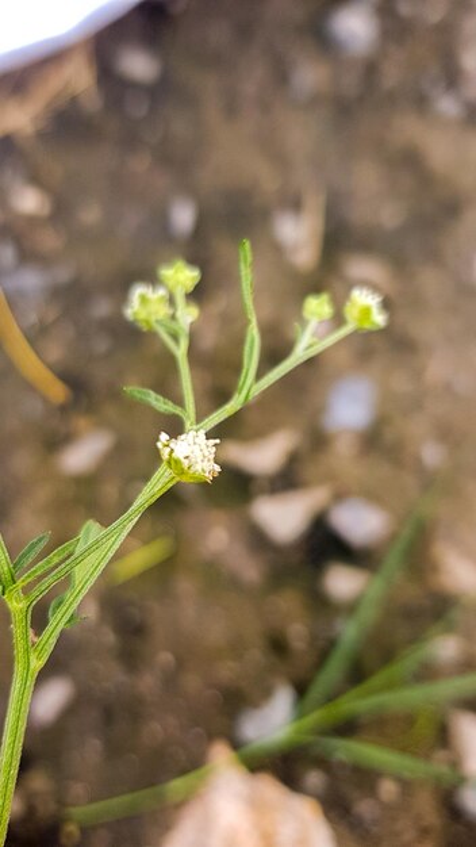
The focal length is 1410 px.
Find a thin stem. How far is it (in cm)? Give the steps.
Position in the image: (96, 563)
Opposite edges: (34, 654), (167, 468)
Apparent size = sqrt((167 - 34)^2 + (654 - 468)^2) = 229 px
Actual size: about 1.8 cm
Depth = focal length * actual size / apparent size = 1410 * 1.8 / 229 = 11.1 cm
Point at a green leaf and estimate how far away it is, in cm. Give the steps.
Position in the image: (364, 613)
Opposite edges: (304, 713), (432, 494)
Apparent size = sqrt((432 - 304)^2 + (713 - 494)^2) = 254 px
Actual size: about 3.0 cm
Depth = focal length * actual size / apparent size = 1410 * 3.0 / 254 = 16.7 cm
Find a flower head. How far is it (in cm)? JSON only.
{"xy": [189, 455], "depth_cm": 10.4}
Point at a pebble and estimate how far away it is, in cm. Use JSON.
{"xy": [288, 513], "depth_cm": 17.7}
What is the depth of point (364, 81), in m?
0.222
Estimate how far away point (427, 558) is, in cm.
17.4
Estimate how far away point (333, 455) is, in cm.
18.3
